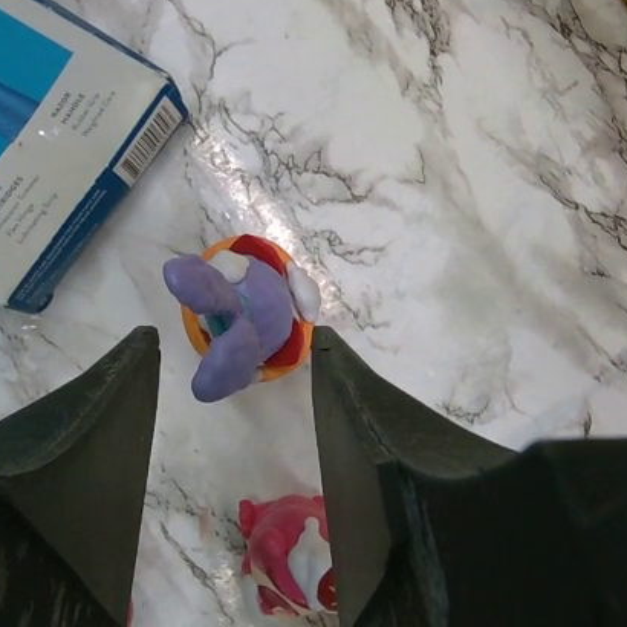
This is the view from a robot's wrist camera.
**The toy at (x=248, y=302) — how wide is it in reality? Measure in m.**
0.049 m

